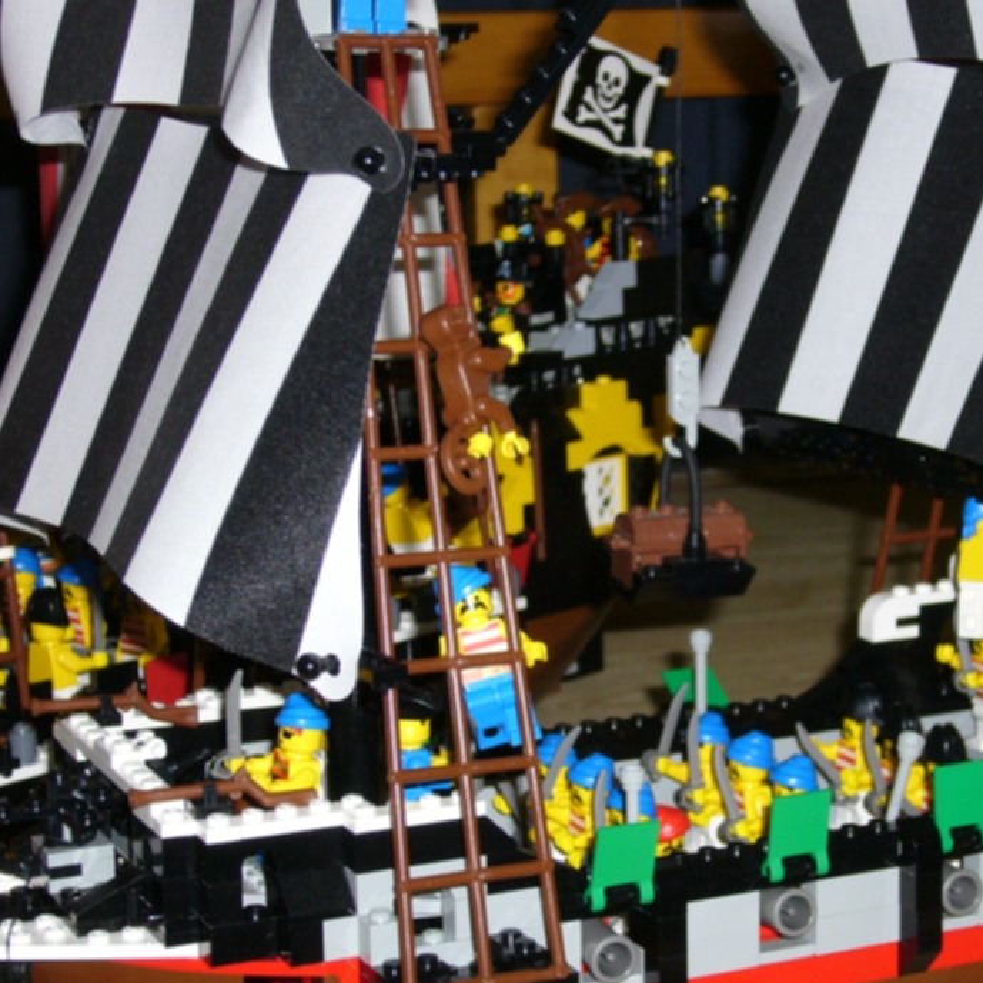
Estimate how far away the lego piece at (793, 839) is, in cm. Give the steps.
Edges: (778, 796), (778, 882)
True size ≈ 2.1 cm
Size in the image = 882 - 796 = 86 px
Focal length ≈ 2780 px
Distance from the camera = focal length · true size / size in the image = 2780 · 2.1 / 86 = 67.9 cm
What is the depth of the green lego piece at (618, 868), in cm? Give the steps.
Edges: (641, 819), (641, 904)
True size ≈ 2.0 cm
Size in the image = 904 - 819 = 85 px
Distance from the camera = focal length · true size / size in the image = 2780 · 2.0 / 85 = 65.4 cm
